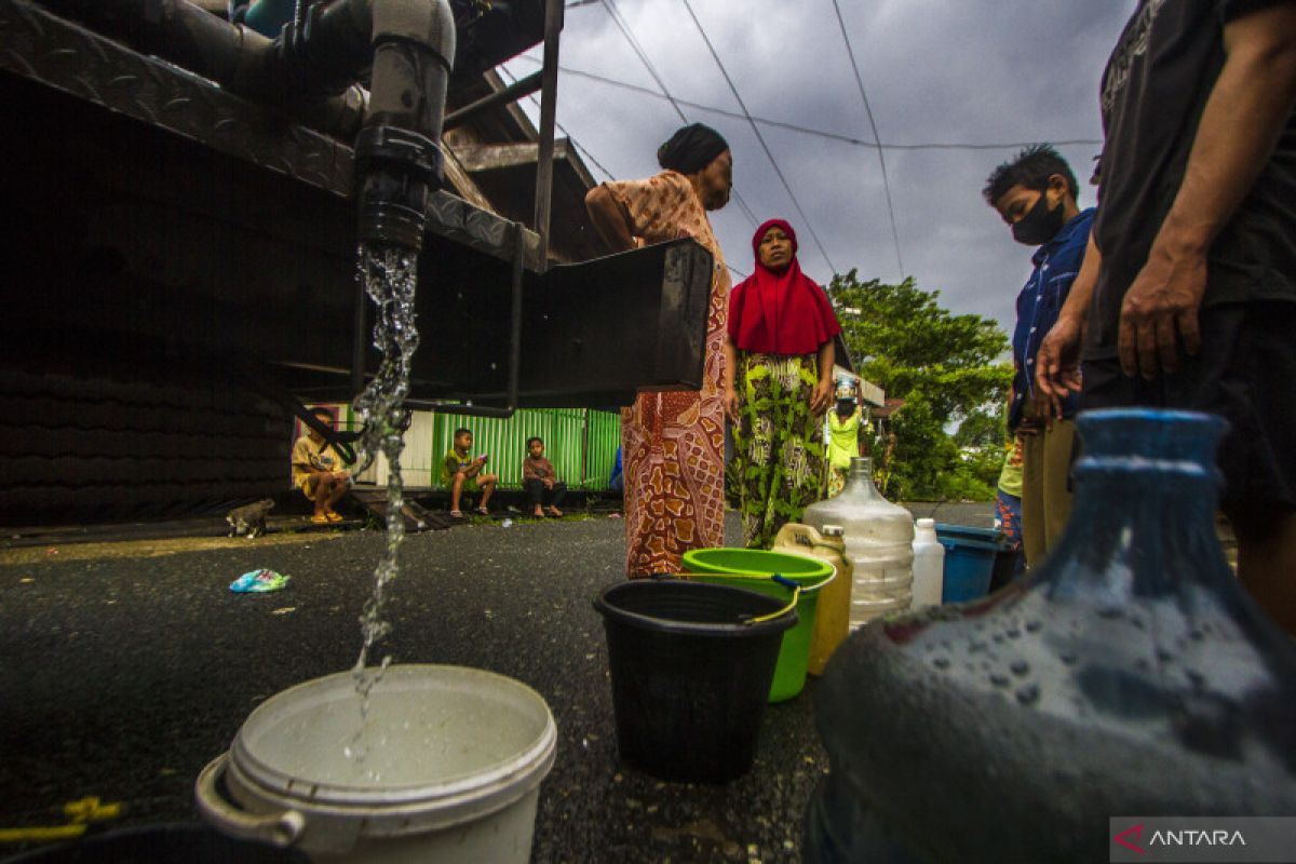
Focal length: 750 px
- The black plastic bucket seen at 689,674: how wide in feet? Format: JSON
- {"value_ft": 1.0}
- With the gripper opened to 0.07 ft, will the flowing water stream fit between the fingers? Format: JSON
- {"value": false}
